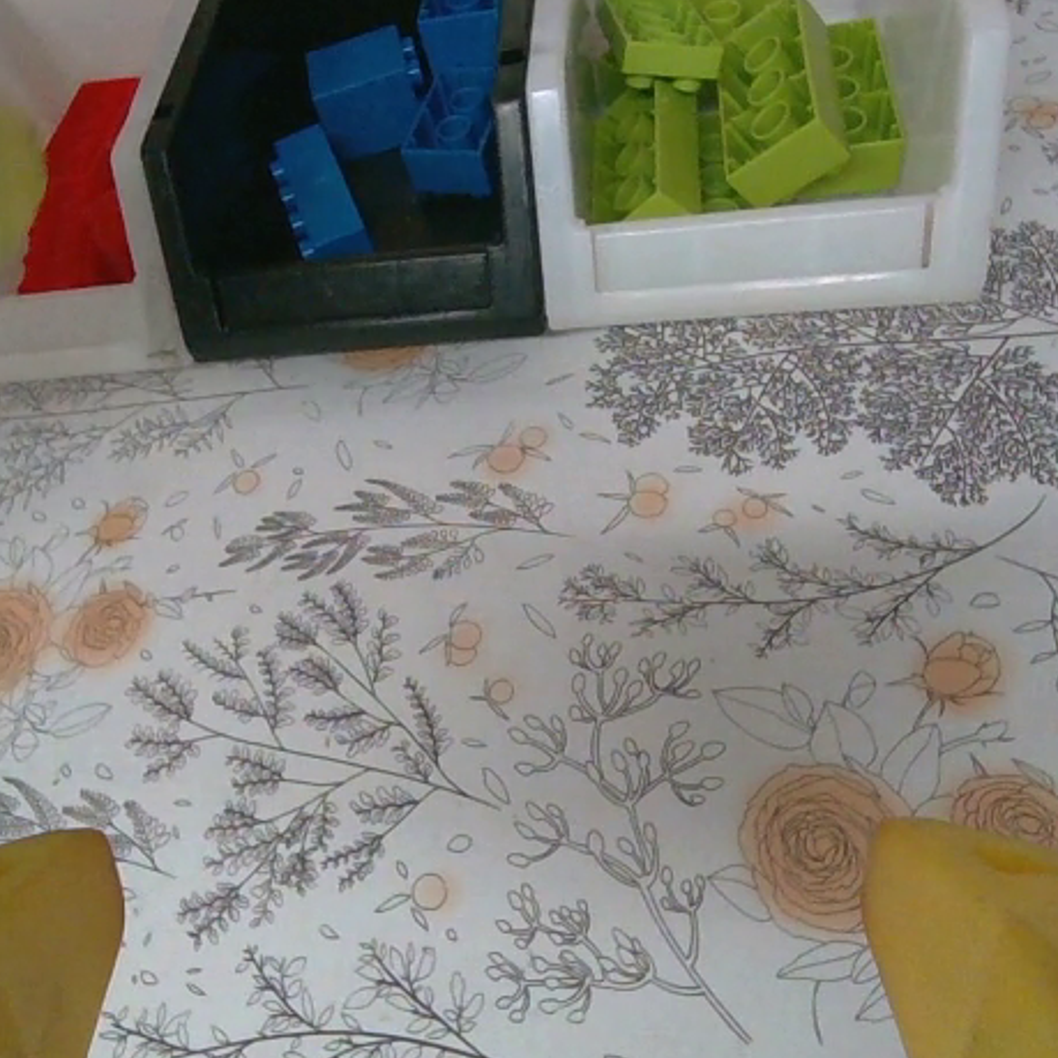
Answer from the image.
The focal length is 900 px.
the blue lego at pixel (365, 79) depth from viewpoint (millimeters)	342
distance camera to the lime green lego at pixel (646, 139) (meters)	0.292
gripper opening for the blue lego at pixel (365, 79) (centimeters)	4.1
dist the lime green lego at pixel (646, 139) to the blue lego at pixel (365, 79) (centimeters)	11.9
